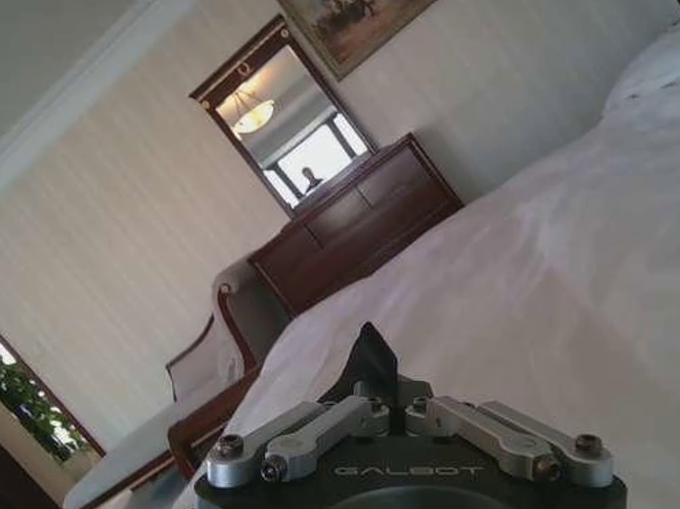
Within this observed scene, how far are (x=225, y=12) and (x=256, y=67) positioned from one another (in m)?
0.37

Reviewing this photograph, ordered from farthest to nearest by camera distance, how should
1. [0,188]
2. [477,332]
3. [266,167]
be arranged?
[0,188], [266,167], [477,332]

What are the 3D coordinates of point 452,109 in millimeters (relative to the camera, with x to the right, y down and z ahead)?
(670, -856, 3167)

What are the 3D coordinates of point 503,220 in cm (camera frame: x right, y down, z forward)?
(28.6, -5.9, 92.7)

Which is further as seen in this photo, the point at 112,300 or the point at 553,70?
the point at 112,300

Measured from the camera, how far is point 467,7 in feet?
9.95

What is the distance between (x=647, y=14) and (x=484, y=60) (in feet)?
2.96

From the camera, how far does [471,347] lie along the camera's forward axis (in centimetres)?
55.1

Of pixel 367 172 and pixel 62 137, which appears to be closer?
pixel 367 172

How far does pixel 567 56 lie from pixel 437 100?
761 millimetres

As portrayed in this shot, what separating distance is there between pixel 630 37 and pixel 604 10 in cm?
21.0

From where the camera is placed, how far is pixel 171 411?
358.5 cm

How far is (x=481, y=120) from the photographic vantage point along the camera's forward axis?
3.15 meters

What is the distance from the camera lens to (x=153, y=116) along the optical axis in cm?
347.8

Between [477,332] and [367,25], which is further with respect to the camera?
[367,25]

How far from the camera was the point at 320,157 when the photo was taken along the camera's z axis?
3.33 m

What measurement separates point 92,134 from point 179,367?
166.0cm

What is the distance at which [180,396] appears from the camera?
374.1cm

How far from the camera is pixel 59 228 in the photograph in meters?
3.77

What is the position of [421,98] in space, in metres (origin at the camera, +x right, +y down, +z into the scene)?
(0.486, -0.924, 3.186)

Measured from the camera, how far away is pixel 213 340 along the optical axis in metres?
3.61

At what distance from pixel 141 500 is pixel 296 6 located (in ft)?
11.16

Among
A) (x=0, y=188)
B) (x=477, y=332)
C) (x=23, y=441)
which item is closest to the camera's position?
(x=477, y=332)
